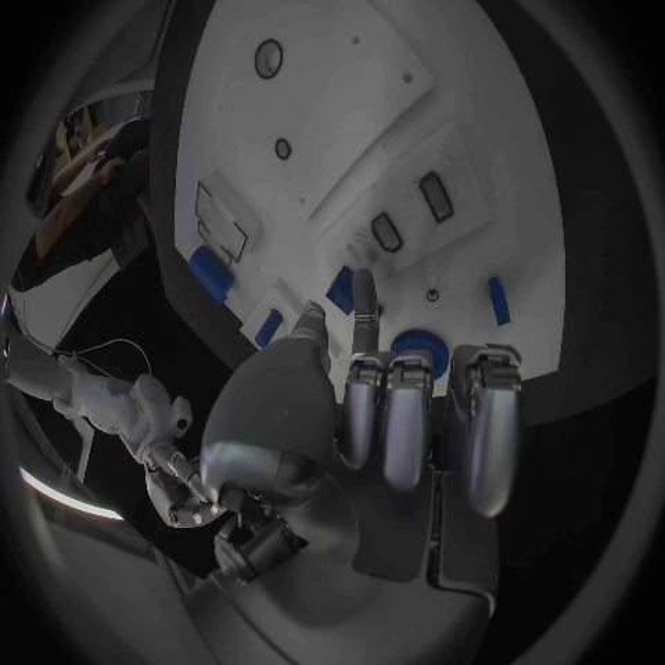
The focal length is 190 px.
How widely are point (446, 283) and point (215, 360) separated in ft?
2.58

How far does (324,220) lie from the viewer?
0.442 ft

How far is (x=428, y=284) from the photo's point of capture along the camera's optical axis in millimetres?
134

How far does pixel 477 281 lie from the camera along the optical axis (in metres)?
0.11

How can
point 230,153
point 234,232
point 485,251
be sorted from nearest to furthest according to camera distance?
point 485,251 < point 230,153 < point 234,232

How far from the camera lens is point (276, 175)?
114 millimetres

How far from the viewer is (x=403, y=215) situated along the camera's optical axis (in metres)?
0.10

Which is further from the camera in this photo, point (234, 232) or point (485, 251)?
point (234, 232)

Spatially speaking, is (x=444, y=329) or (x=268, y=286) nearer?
(x=444, y=329)

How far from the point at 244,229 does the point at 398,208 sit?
0.13 meters

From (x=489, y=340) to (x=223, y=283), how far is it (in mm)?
299

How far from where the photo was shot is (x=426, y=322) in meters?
0.16

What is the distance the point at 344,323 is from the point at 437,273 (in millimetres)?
106

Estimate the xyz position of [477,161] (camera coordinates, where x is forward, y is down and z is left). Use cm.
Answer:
(6.9, -7.6, -7.7)

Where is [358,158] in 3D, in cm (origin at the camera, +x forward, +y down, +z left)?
(9.1, -8.1, -1.3)

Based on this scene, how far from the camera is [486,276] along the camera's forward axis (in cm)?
10.6

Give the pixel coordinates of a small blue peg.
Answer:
(340, 287)

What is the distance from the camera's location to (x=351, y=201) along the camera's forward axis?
11.7 cm
